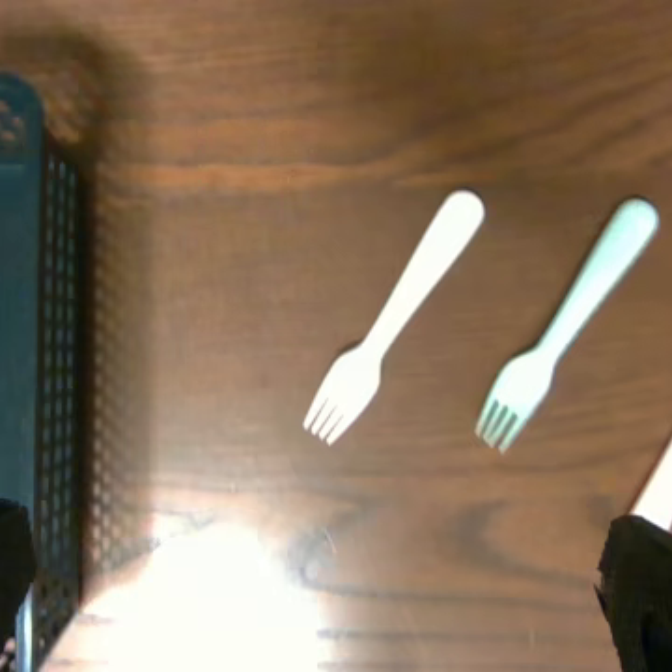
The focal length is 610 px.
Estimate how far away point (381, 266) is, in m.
0.34
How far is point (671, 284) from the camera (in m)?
0.34
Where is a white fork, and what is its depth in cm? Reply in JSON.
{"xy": [348, 389], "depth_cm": 34.3}
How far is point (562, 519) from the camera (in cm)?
33.6
